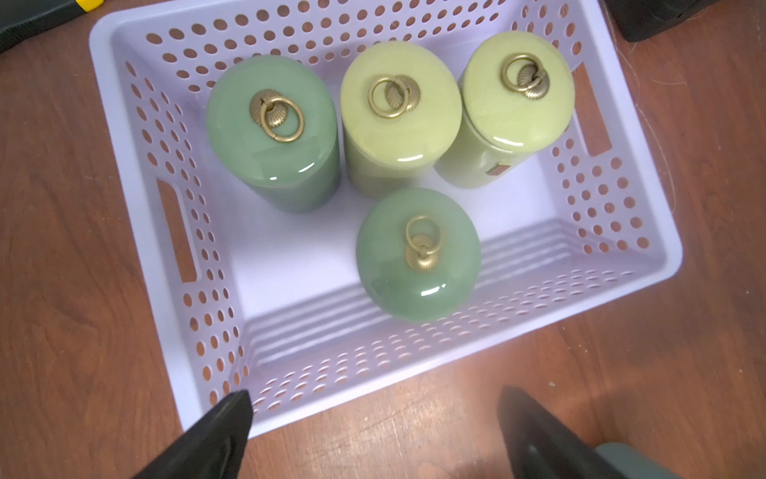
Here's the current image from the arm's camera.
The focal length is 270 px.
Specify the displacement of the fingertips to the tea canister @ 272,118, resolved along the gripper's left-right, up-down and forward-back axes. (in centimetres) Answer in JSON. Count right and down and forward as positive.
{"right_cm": -6.1, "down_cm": -7.9, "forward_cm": 11.0}
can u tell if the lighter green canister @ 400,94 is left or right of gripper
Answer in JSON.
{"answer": "right"}
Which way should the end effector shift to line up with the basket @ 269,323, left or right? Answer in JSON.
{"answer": "left"}
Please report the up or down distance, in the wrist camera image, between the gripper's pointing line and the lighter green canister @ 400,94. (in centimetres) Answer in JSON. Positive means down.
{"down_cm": -9.2}
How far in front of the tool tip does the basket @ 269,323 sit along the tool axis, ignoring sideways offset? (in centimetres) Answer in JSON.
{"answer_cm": 12.1}
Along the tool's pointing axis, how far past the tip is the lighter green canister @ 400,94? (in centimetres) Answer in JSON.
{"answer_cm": 12.3}
